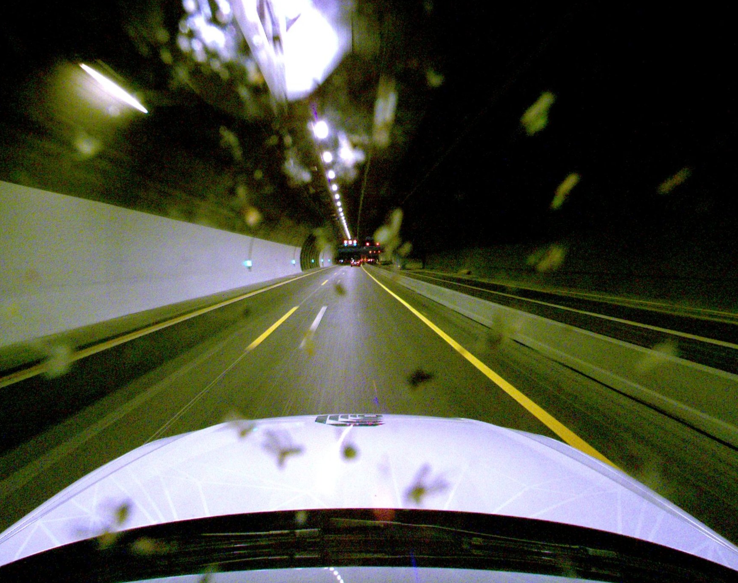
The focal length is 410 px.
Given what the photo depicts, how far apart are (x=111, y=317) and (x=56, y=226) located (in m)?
2.79

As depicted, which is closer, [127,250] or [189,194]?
[127,250]

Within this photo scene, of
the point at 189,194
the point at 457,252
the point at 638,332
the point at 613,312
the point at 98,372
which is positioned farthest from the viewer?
the point at 457,252

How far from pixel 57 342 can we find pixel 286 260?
33.5 meters

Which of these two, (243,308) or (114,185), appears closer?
(114,185)

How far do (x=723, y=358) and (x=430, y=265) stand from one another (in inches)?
1913

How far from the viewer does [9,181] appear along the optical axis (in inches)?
276

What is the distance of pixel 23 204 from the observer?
7477mm

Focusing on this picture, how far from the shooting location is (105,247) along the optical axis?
10441 mm

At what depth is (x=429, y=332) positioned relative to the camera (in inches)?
338

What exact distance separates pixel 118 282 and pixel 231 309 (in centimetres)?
328

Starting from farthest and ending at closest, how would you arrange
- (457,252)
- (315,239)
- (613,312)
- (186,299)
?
(315,239) → (457,252) → (186,299) → (613,312)

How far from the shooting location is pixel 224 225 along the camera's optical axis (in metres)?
19.6

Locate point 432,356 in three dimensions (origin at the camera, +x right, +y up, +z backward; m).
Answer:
(0.96, -0.99, -6.63)

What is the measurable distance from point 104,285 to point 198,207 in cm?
609

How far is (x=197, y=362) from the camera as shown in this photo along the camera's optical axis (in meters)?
6.26

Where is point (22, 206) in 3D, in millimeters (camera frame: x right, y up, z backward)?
(-6754, 1623, -7485)

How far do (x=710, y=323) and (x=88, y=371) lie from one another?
11942mm

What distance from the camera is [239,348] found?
7.25m

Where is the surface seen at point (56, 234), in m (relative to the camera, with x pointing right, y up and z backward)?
(-6.88, 1.25, -8.56)

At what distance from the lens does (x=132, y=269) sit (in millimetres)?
11843

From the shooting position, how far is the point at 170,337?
8.20m
